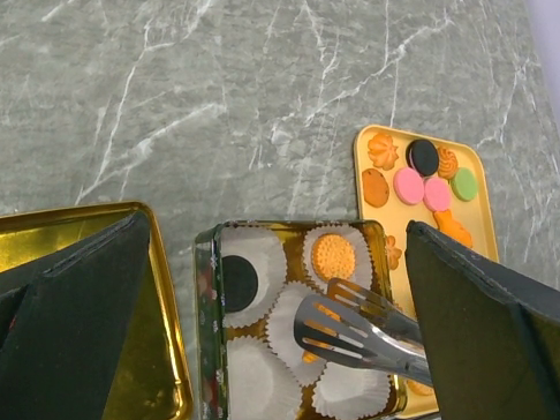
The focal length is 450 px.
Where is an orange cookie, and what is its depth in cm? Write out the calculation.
Position in the image: (376, 188)
Endpoints: (375, 170), (375, 207)
Span in the image = 207 - 170 = 37 px
True span ≈ 4.2 cm
Depth = focal length × true span / span in the image = 450 × 4.2 / 37 = 51.1 cm
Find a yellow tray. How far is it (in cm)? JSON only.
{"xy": [150, 397], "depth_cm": 33.3}
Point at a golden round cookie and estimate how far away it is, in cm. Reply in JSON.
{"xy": [334, 257], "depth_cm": 43.5}
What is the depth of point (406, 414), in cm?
43.6
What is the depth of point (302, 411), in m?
0.364
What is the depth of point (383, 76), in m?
0.571
